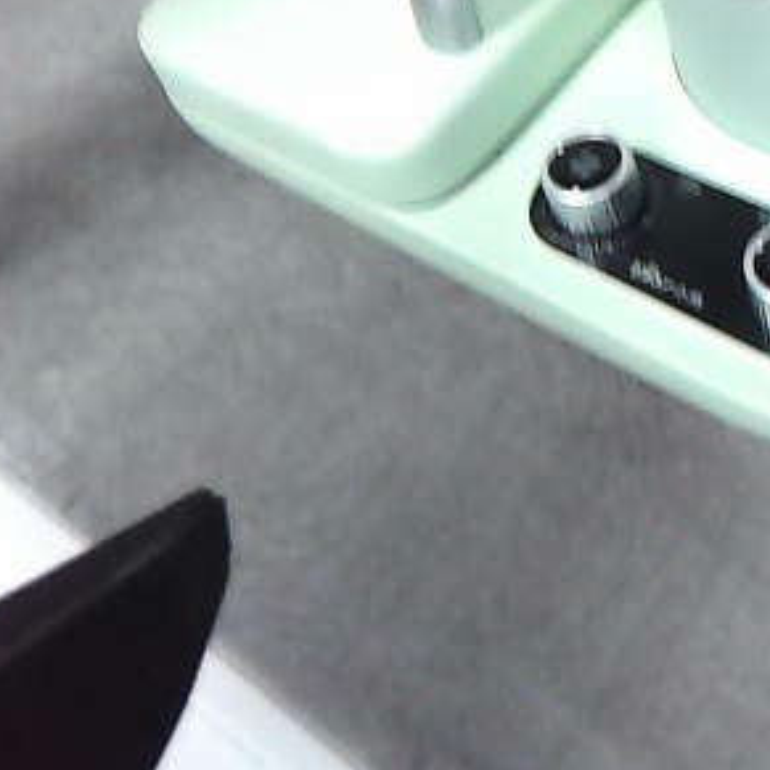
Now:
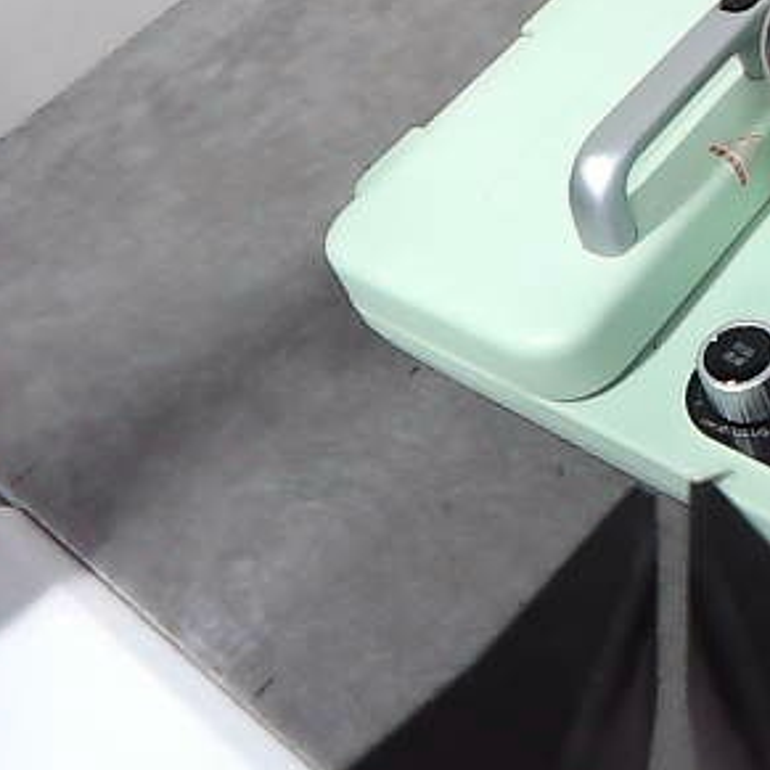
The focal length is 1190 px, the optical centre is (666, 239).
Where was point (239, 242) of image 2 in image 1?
[46, 34]
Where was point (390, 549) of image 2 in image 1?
[212, 359]
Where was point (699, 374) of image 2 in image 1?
[544, 185]
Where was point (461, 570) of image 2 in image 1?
[289, 381]
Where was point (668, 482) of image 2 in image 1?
[506, 295]
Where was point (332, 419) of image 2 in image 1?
[150, 226]
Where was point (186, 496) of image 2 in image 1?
out of view
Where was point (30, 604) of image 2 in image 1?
out of view
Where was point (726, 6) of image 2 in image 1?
out of view
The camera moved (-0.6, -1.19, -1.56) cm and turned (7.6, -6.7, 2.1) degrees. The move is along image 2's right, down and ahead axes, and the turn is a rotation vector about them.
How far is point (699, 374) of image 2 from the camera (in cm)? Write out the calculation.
Same point in image 1: (544, 185)
Lens distortion: small
Without the rotation = (544, 185) rotated by (-7.6, 6.7, -2.1) degrees = (685, 345)
Parallax in y = 345 - 374 = -29 px
Pixels from centre = 345 - 239 = 106 px
Depth = (focal length × move down - pixels from centre × move ahead) / parallax = (1190 × (-1.19) - 106 × (-1.56)) / (-29) = (-1416.1 - (-165.36)) / (-29) = -1250.74 / (-29) = 43.1 cm
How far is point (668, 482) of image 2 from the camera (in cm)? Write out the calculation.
Same point in image 1: (506, 295)
Lens distortion: small
Without the rotation = (506, 295) rotated by (-7.6, 6.7, -2.1) degrees = (650, 457)
Parallax in y = 457 - 482 = -25 px
Pixels from centre = 457 - 239 = 218 px
Depth = (focal length × move down - pixels from centre × move ahead) / parallax = (1190 × (-1.19) - 218 × (-1.56)) / (-25) = (-1416.1 - (-340.08)) / (-25) = -1076.02 / (-25) = 43.0 cm
